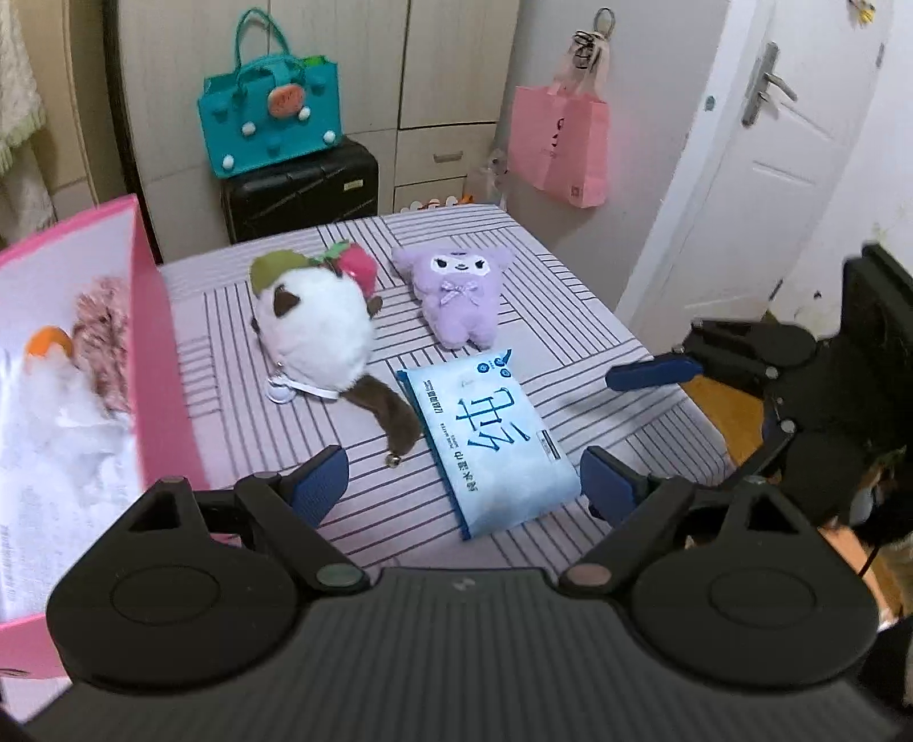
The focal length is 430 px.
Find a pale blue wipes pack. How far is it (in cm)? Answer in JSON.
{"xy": [490, 439], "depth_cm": 25.0}
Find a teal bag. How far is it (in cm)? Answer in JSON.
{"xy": [271, 123], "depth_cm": 68.7}
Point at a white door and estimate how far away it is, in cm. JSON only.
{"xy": [759, 189], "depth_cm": 83.6}
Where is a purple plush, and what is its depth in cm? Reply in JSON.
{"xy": [456, 291], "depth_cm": 31.6}
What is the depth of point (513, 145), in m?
1.01
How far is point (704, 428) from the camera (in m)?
0.29
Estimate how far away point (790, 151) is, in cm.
76.8
